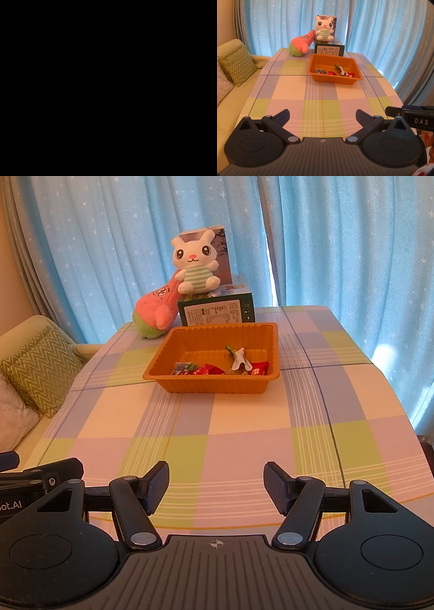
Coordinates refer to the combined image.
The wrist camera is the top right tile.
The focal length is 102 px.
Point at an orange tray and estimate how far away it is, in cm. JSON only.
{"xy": [356, 77], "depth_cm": 52.7}
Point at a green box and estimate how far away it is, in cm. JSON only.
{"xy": [329, 51], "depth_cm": 66.7}
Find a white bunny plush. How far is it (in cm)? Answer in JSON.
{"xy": [325, 30], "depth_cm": 60.6}
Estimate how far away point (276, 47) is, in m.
1.111
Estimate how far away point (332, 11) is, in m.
0.763
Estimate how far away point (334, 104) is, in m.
0.426
